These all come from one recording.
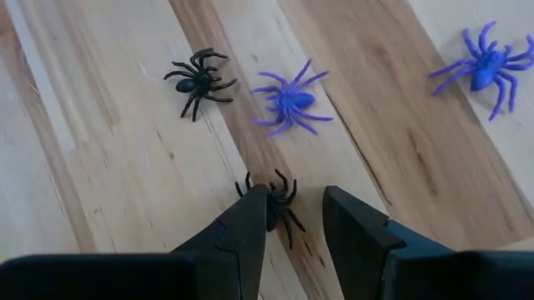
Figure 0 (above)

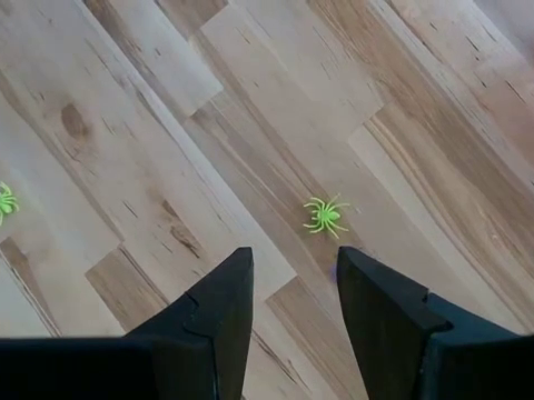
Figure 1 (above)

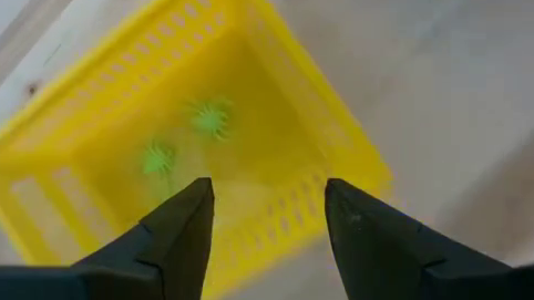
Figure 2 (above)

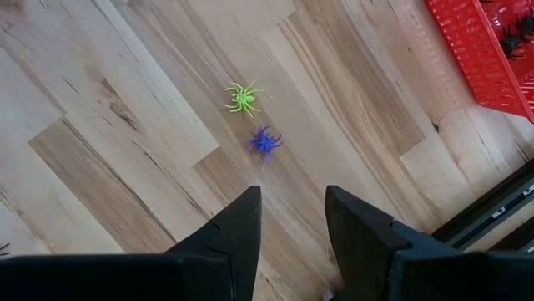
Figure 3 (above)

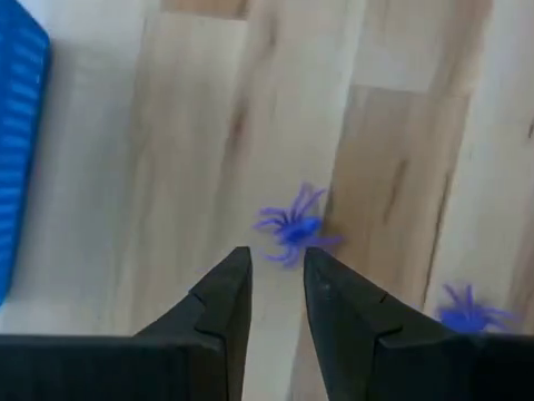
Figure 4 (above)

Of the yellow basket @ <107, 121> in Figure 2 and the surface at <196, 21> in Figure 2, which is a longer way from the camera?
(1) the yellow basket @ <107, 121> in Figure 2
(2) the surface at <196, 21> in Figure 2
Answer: (1) the yellow basket @ <107, 121> in Figure 2
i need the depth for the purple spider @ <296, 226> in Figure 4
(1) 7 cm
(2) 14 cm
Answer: (2) 14 cm
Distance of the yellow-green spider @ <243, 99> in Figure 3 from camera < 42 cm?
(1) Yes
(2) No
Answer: (1) Yes
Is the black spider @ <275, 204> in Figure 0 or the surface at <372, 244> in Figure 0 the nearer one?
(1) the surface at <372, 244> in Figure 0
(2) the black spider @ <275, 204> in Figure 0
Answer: (1) the surface at <372, 244> in Figure 0
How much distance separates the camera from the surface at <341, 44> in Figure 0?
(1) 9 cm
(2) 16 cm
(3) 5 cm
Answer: (1) 9 cm
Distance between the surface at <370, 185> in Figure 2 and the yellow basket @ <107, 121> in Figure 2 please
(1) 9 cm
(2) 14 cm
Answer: (2) 14 cm
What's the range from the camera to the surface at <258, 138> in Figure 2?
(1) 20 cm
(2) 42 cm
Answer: (1) 20 cm
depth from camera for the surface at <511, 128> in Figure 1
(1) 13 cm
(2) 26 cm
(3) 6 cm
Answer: (2) 26 cm
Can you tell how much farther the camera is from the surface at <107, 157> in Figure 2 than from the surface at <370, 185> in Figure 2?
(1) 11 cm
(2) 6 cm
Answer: (2) 6 cm
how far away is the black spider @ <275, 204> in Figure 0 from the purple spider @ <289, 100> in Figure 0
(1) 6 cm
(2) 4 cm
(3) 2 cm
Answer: (2) 4 cm
